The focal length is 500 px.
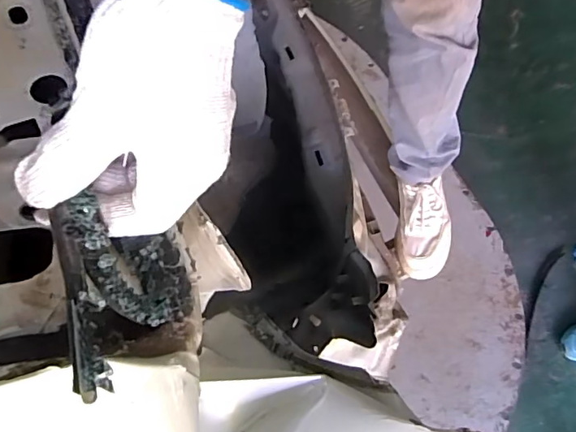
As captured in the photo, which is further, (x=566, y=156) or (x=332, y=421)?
(x=566, y=156)

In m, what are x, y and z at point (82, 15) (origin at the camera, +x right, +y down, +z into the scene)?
(-0.149, -0.147, 0.411)

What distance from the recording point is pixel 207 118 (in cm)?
25.5

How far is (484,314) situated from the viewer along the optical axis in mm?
1397

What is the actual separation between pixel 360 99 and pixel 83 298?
3.050 ft

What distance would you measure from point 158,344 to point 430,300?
3.937 ft

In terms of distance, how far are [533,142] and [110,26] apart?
184.2 cm

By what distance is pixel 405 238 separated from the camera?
896 mm

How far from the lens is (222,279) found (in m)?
0.38

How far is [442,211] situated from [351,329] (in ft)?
1.46

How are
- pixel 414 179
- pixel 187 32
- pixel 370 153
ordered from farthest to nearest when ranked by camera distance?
pixel 370 153
pixel 414 179
pixel 187 32

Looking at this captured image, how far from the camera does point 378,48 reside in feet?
6.35

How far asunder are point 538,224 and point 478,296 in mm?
392

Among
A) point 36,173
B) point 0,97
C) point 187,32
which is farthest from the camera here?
point 0,97

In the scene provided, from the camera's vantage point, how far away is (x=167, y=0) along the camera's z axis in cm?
23.1

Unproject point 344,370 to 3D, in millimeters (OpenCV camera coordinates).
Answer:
(46, 126, 391)

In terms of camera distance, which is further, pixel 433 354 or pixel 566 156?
pixel 566 156

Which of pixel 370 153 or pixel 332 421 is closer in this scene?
pixel 332 421

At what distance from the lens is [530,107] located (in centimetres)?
190.5

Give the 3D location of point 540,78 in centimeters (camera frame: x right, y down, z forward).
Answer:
(100.9, -54.9, 192.9)

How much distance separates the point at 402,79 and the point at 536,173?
122.3 cm

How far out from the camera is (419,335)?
134.1 cm

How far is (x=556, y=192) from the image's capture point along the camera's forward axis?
164.9cm
